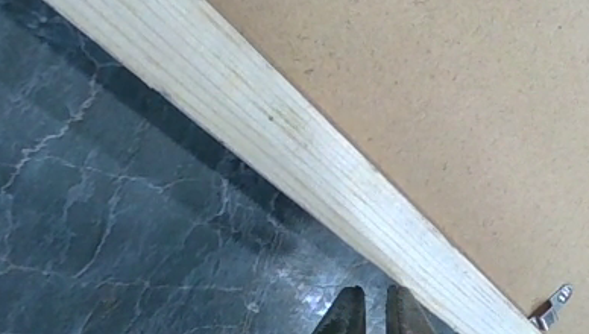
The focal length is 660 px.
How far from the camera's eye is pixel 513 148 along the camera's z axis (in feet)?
0.525

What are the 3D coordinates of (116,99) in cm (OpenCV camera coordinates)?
(-3.1, -1.2, 12.2)

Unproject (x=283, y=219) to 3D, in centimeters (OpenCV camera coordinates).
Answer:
(-0.2, 1.2, 14.8)

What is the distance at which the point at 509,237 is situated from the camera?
6.85 inches

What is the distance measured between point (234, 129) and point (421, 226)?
5.2 cm

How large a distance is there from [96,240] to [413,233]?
6.6cm

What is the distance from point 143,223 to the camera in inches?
5.27

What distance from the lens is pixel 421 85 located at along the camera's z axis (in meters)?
0.141

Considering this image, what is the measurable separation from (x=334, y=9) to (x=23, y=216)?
6.7cm

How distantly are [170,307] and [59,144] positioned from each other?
4.4cm

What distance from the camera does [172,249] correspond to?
13.9 centimetres

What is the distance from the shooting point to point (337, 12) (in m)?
0.126

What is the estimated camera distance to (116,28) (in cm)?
10.7

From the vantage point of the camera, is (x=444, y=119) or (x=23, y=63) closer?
(x=23, y=63)

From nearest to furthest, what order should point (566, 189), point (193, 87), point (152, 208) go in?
point (193, 87), point (152, 208), point (566, 189)

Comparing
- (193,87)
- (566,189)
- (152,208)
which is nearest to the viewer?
(193,87)

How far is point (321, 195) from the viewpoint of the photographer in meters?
0.130

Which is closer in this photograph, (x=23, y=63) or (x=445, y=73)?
(x=23, y=63)

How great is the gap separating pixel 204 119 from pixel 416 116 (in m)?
0.050

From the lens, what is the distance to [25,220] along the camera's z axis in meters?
0.124

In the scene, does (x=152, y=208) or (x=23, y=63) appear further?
(x=152, y=208)

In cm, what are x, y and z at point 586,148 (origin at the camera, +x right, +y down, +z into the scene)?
(8.0, -0.5, 17.2)

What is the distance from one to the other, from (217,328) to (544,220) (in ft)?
0.308
